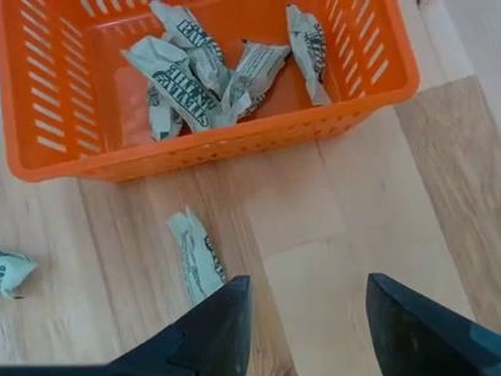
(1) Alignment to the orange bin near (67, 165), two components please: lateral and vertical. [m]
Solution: left by 0.086 / up by 0.027
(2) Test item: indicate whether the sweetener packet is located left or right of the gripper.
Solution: left
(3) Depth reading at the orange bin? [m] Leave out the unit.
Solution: 0.142
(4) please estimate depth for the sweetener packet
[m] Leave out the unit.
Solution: 0.179
